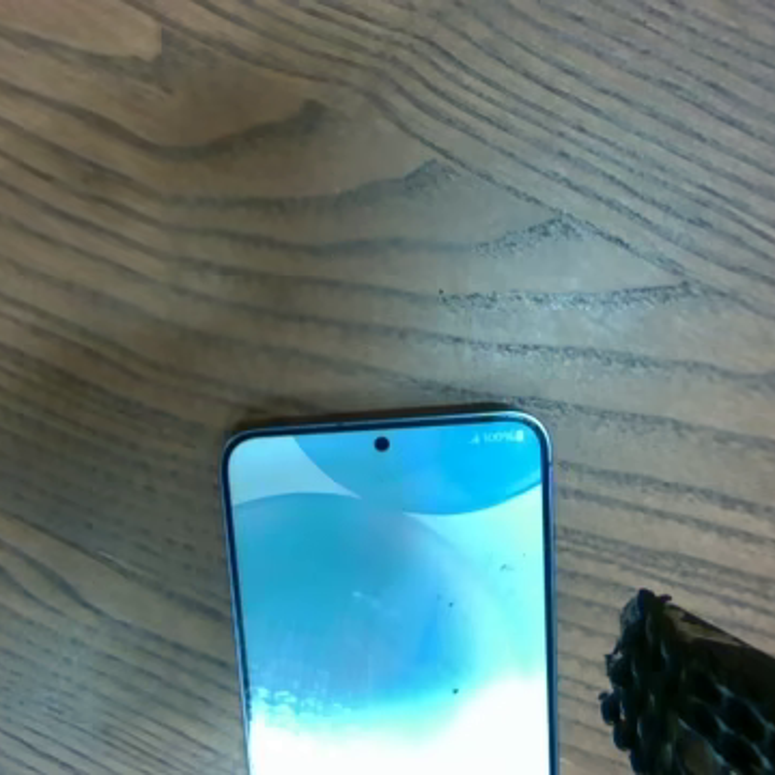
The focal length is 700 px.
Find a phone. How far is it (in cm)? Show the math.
Pixel: (388, 506)
Edges: (233, 597), (552, 591)
Apparent span = sqrt((552 - 233)^2 + (597 - 591)^2) = 319 px
Physical span ≈ 7.6 cm
Distance from the camera = focal length * physical span / apparent span = 700 * 7.6 / 319 = 16.7 cm
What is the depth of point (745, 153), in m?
0.16
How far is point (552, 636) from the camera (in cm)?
16.8
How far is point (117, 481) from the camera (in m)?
0.17
